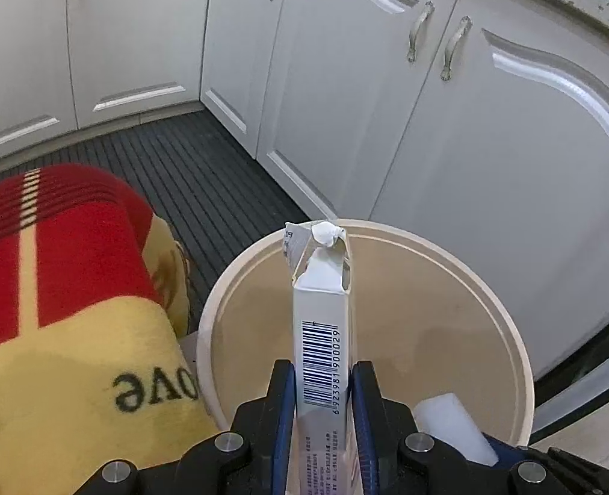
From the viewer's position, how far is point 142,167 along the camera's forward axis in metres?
1.06

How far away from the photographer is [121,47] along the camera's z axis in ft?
3.17

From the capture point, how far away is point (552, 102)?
36.8 centimetres

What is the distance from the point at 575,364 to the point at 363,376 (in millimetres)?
531

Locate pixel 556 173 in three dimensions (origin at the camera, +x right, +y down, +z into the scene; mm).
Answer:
(325, -105, 395)

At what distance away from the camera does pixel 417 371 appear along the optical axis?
1.316ft

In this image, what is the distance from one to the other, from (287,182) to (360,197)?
26.1cm

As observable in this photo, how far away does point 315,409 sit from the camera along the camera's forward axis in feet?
0.34

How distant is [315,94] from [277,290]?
22.34 inches

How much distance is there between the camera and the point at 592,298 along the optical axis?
1.278ft

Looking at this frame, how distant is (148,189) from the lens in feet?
3.25

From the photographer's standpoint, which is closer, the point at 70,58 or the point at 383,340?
the point at 383,340

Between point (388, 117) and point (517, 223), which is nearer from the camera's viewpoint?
point (517, 223)

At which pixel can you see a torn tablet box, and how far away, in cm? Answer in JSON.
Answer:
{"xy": [321, 349], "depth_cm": 10.5}

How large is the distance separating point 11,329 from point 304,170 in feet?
2.61

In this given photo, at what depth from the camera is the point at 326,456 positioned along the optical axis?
0.339 feet

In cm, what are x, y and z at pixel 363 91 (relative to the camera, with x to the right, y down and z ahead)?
(10.6, -29.4, 64.4)

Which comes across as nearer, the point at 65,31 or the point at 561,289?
the point at 561,289
